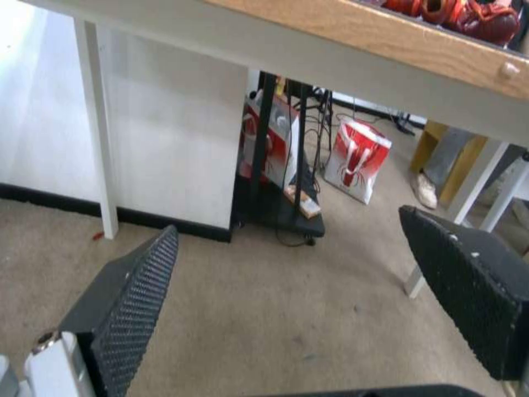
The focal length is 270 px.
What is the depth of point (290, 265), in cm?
109.7
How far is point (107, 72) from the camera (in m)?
0.820
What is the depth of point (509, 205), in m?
2.052
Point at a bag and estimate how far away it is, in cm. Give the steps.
Position in the image: (361, 149)
Endpoints: (332, 150), (379, 169)
Size in the image = sqrt((379 - 332)^2 + (169 - 150)^2) = 51 px
True size ≈ 27.4 cm
Distance from the camera = focal length * true size / size in the image = 270 * 27.4 / 51 = 145.1 cm
